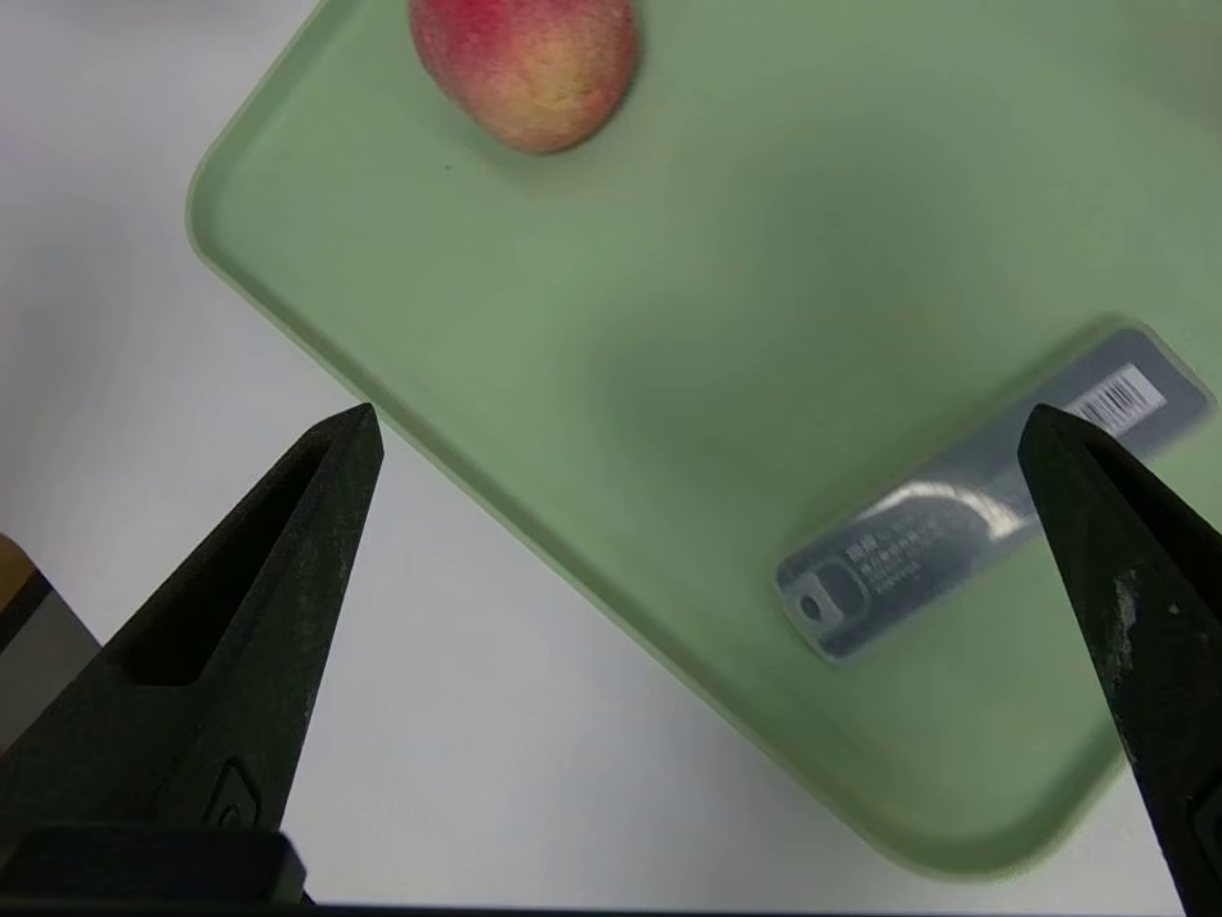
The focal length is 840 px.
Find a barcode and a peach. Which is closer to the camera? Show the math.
Barcode: pixel (1118, 403), depth ≈ 22.4 cm
Peach: pixel (530, 59), depth ≈ 25.1 cm
Comparison: 22.4 < 25.1
Closer: barcode
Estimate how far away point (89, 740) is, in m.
0.07
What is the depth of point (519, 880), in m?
0.26
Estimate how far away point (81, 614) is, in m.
0.33
